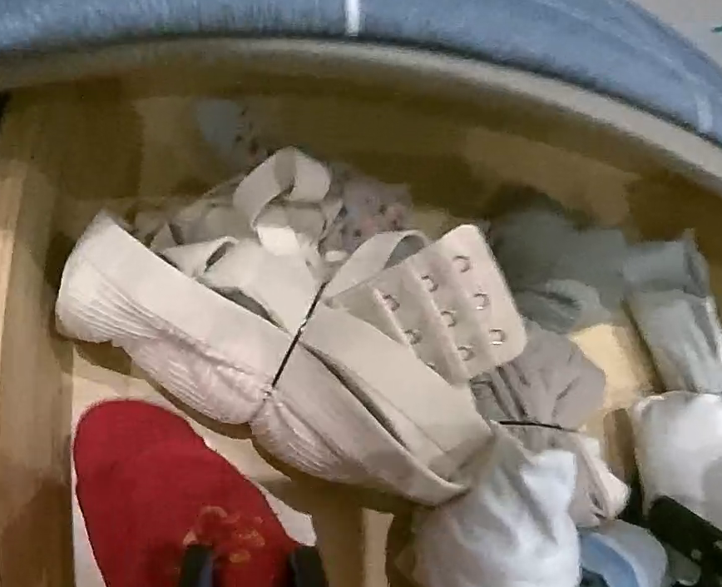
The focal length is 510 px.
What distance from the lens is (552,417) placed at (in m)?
0.189

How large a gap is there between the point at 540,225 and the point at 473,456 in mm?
141

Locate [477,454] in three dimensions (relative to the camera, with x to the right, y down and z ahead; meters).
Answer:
(0.034, 0.044, 0.139)

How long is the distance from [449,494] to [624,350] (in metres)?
0.193

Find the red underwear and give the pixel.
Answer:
[166, 489]

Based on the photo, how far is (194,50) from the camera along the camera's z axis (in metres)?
0.090

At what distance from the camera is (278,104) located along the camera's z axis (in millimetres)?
255

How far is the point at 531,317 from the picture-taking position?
0.220 m

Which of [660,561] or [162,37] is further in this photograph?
[660,561]

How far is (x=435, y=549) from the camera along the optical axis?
0.139 meters

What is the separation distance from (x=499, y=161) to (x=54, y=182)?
0.233 m

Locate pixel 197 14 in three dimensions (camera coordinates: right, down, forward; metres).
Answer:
(-0.027, -0.056, 0.086)

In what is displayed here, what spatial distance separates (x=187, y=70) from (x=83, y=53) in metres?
0.021

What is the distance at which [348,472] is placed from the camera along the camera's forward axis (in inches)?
6.02

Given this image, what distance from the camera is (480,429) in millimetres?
141

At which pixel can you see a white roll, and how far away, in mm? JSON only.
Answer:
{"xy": [497, 582], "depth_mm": 119}

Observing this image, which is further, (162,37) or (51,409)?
(51,409)

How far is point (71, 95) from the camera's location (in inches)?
7.33

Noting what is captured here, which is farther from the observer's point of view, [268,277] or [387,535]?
[387,535]
